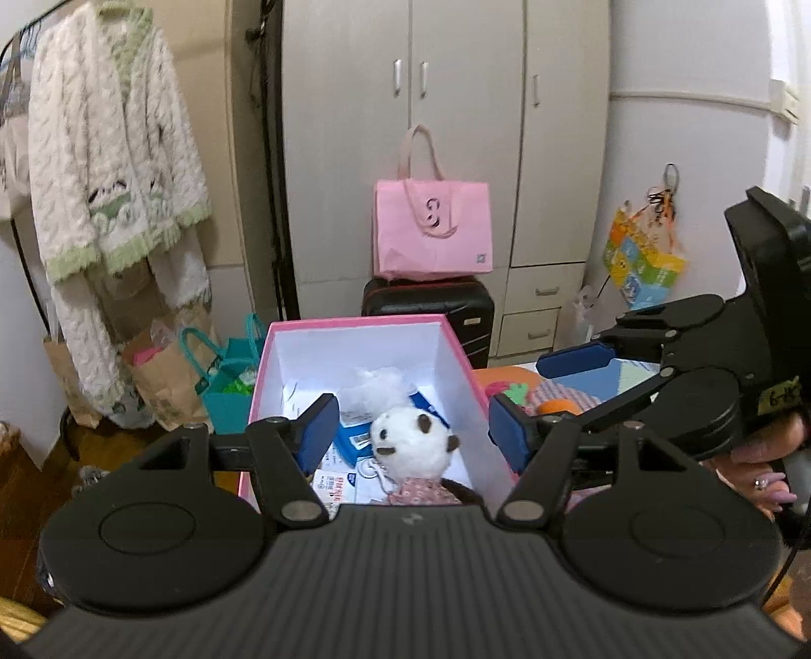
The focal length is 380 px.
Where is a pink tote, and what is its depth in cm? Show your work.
Pixel: (432, 227)
Opposite edges: (374, 203), (489, 203)
Size in the image = 489 - 374 = 115 px
Actual size ~ 31.7 cm
Depth = focal length * actual size / size in the image = 380 * 31.7 / 115 = 104.7 cm
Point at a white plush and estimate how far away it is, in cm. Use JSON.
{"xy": [412, 444], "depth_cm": 32.6}
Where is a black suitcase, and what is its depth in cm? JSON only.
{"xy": [463, 300], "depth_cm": 101.7}
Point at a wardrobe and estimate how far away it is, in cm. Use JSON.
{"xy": [508, 81], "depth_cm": 94.1}
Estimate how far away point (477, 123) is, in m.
0.991
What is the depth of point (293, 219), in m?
1.017
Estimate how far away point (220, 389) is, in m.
0.961
